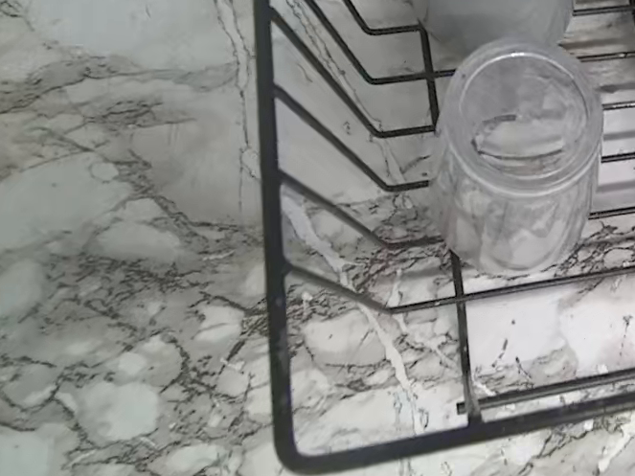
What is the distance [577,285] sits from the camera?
28.2cm

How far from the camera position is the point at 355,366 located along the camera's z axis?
0.29m

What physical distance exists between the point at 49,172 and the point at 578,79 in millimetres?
237

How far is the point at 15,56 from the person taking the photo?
14.02 inches

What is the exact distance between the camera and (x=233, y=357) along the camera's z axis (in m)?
0.31

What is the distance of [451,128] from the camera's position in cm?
21.0

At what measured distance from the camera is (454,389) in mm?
284

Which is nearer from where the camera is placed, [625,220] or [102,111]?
[625,220]

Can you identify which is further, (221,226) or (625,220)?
(221,226)

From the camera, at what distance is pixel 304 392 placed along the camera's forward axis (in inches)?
11.69

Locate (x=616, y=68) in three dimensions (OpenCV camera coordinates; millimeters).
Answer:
(151, -82, 302)

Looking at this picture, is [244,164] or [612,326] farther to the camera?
[244,164]

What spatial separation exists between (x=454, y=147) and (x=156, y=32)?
0.631 feet

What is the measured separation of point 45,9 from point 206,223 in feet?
0.42

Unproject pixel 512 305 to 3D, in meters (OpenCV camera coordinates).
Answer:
(0.088, 0.030, 0.287)

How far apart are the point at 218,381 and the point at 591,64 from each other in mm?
223

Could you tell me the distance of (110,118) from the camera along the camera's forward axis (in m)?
0.34

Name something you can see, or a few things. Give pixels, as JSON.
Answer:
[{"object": "clear glass", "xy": [519, 160]}]
